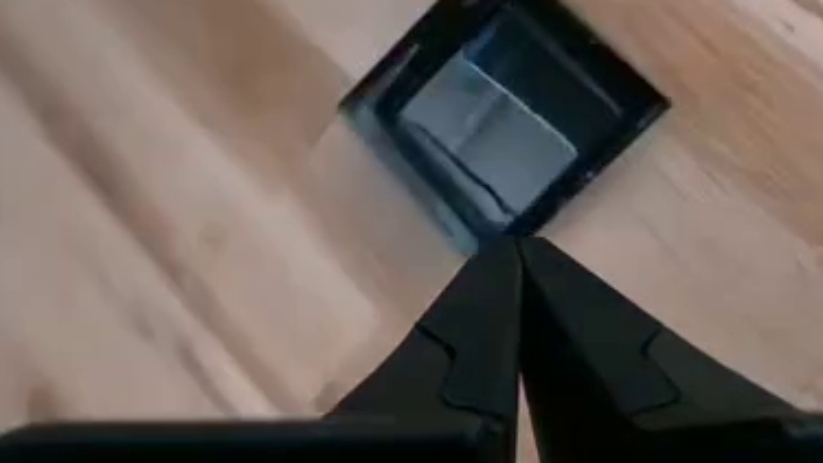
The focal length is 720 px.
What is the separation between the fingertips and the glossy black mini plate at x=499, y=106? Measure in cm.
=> 8.9 centimetres
